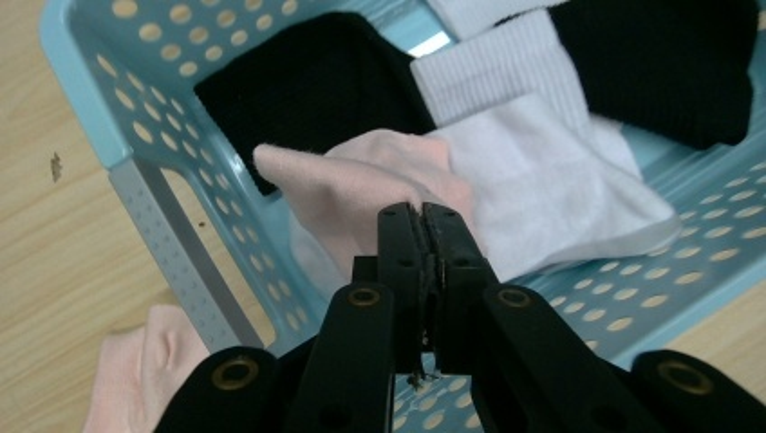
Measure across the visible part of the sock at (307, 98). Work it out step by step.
Actual size: about 10.3 cm
Opposite edges: (225, 131), (410, 59)
Apparent size = sqrt((410 - 225)^2 + (131 - 59)^2) = 199 px
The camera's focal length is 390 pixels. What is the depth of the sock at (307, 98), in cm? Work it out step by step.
Distance = focal length * actual size / apparent size = 390 * 10.3 / 199 = 20.2 cm
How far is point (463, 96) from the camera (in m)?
0.198
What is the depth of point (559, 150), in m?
0.177
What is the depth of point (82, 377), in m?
0.207
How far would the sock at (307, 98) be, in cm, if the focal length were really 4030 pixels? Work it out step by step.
Distance = focal length * actual size / apparent size = 4030 * 10.3 / 199 = 208.6 cm
